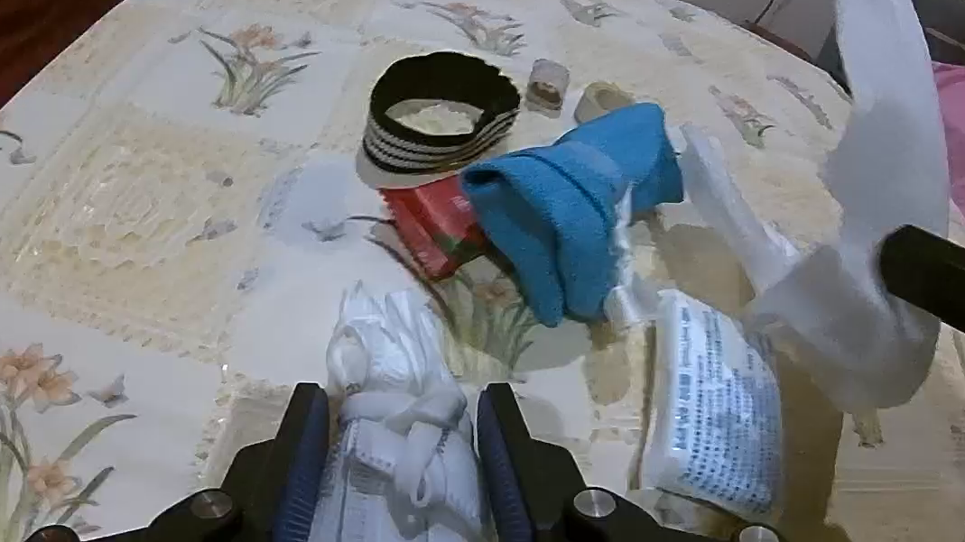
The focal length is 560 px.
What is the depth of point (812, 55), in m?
1.45
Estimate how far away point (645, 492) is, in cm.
14.2
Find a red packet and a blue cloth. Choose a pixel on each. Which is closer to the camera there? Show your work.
Red packet: pixel (437, 225), depth ≈ 18.4 cm
Blue cloth: pixel (542, 204), depth ≈ 15.3 cm
Compare the depths: 15.3 < 18.4
Closer: blue cloth
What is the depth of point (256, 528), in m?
0.08
